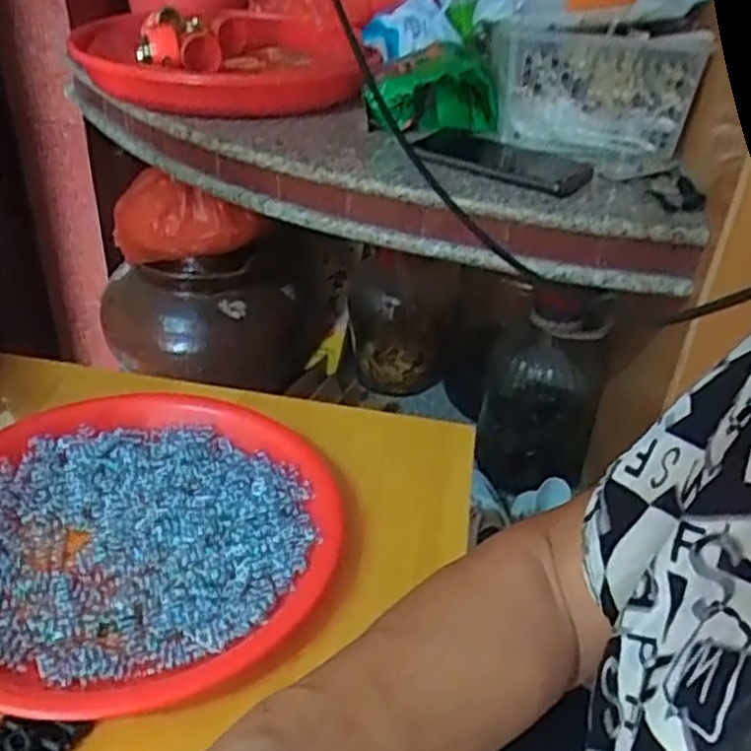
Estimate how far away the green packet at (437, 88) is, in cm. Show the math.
Edges: (361, 92), (496, 92)
True span: about 14.0 cm
Apparent span = 496 - 361 = 135 px
Focal length: about 780 px
Depth = focal length * true span / apparent span = 780 * 14.0 / 135 = 80.9 cm
